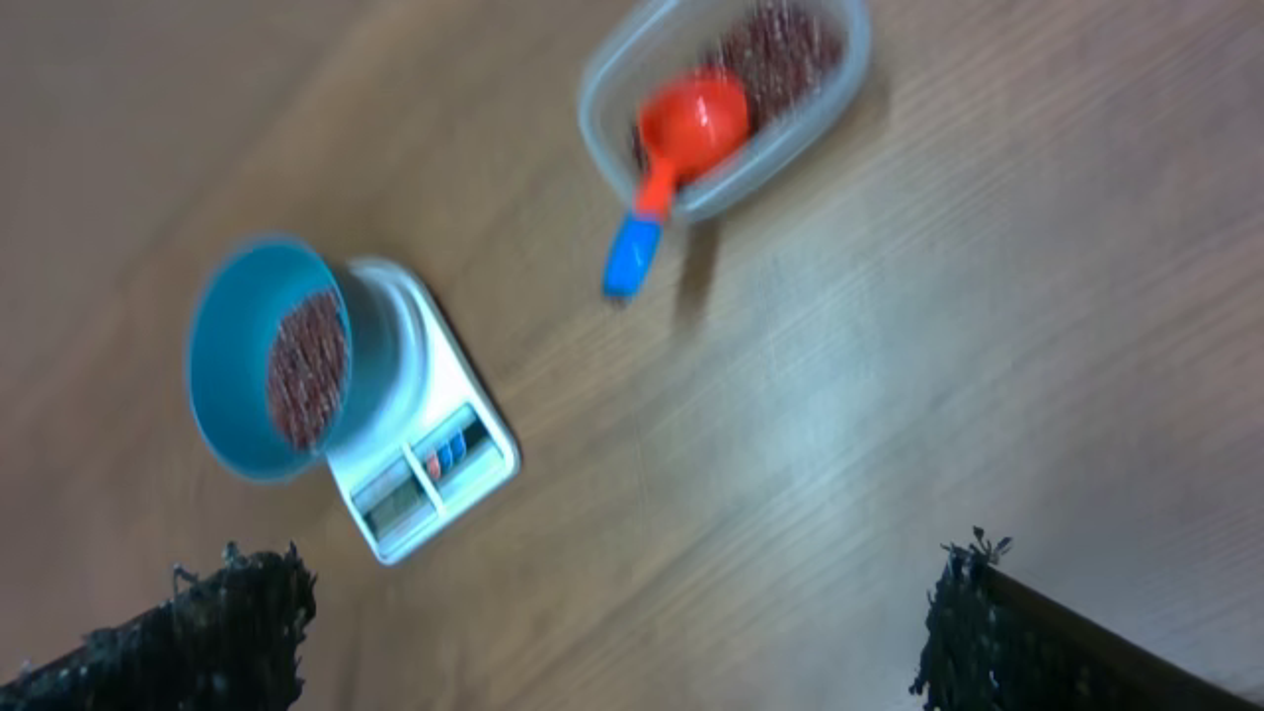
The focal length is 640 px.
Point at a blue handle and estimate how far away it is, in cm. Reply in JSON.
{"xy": [638, 236], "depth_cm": 35.2}
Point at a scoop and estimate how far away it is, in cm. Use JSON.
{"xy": [696, 117], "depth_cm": 38.4}
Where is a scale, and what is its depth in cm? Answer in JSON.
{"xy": [419, 465], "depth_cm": 48.3}
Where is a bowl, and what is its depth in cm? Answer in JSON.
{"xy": [273, 273], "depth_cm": 47.9}
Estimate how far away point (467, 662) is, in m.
0.479
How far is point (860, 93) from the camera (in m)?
0.392
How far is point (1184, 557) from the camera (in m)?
0.314
